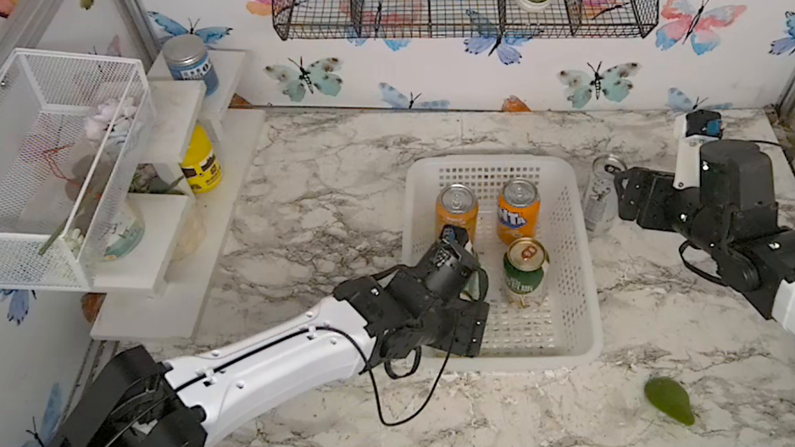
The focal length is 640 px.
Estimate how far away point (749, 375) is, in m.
0.904
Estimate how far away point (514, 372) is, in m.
0.904
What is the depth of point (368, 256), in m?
1.030
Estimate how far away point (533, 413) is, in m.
0.870
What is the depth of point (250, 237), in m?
1.054
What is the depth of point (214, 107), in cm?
102.6
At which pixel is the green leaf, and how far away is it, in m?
(665, 391), 0.878 m
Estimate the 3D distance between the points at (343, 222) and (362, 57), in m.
0.309
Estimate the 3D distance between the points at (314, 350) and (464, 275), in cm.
19.1
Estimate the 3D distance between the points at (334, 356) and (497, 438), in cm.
39.8
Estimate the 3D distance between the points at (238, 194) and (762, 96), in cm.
99.2
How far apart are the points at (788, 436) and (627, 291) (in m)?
0.280
